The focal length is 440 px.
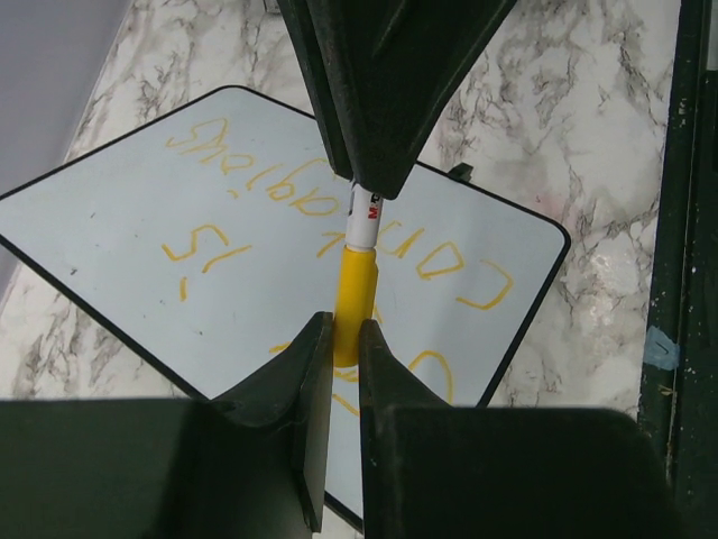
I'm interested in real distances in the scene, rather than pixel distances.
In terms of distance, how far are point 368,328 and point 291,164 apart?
32.6 centimetres

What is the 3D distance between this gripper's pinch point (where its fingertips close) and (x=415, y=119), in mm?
72

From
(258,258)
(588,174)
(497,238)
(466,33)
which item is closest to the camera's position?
(466,33)

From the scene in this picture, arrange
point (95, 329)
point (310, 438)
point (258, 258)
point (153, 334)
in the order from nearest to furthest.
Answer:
point (310, 438), point (153, 334), point (258, 258), point (95, 329)

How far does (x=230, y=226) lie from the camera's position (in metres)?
0.364

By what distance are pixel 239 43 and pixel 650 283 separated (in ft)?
1.816

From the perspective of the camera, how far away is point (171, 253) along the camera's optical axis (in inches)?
13.42

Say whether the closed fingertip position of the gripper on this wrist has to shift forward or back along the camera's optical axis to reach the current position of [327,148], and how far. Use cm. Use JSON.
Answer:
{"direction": "back", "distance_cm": 2.0}

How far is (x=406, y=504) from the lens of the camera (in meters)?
0.031

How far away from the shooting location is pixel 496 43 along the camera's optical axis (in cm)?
48.9

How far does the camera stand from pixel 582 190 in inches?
16.78

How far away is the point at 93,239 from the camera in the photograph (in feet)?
1.134

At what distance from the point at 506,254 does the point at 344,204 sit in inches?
5.66

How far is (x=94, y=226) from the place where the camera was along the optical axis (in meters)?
0.355

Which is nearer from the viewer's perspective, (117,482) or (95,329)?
(117,482)

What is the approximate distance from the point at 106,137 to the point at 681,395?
706 mm

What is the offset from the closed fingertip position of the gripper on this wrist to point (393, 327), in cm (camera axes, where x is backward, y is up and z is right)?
(-15.9, -1.8, 2.8)

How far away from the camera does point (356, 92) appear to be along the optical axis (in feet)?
0.348

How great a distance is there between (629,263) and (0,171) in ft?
2.316

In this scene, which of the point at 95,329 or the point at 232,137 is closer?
the point at 232,137

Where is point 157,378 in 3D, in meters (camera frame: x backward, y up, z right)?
(-0.471, -0.112, -0.220)

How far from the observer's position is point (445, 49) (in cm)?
10.7

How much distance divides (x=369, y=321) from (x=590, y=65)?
46.5 cm

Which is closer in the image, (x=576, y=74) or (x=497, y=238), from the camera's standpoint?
(x=497, y=238)

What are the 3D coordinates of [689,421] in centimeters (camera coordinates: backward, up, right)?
(-35.6, -12.0, 26.8)

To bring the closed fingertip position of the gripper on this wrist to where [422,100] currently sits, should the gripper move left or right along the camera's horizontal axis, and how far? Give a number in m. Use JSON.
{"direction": "right", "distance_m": 0.022}

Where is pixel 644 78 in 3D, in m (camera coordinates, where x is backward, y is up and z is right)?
(-0.442, 0.200, 0.288)
